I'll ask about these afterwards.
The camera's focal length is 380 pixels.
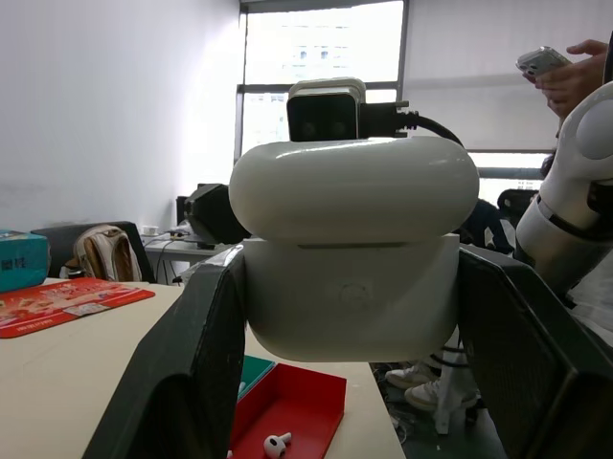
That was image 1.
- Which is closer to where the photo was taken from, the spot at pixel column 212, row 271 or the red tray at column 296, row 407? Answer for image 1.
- the spot at pixel column 212, row 271
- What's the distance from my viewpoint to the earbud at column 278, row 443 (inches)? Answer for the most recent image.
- approx. 12 inches
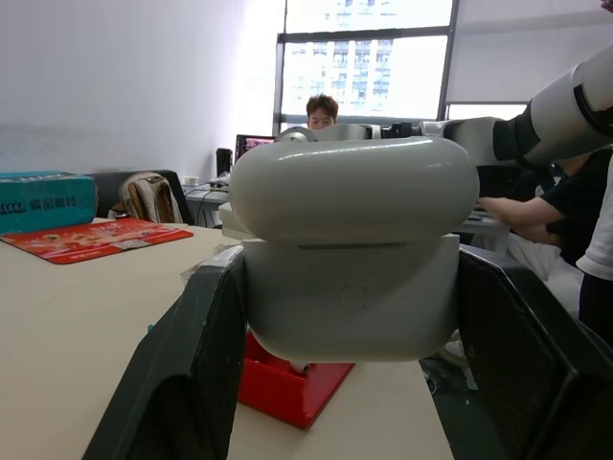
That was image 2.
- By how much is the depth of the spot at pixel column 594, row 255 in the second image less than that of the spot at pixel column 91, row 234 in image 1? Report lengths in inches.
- 11 inches
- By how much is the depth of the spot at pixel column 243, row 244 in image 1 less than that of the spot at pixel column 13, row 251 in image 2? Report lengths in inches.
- 21 inches
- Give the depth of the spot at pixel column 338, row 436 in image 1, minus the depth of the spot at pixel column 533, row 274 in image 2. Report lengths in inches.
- 11 inches
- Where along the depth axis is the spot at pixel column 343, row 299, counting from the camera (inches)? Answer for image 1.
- approx. 4 inches
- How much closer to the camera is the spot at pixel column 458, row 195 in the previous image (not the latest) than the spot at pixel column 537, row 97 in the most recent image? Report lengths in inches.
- 10 inches
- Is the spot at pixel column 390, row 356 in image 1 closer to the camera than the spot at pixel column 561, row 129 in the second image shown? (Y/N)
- Y
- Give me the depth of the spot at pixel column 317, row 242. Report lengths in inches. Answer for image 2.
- approx. 3 inches
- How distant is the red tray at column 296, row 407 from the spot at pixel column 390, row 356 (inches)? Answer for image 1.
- approx. 13 inches
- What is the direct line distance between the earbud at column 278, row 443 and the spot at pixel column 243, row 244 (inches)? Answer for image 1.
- approx. 11 inches
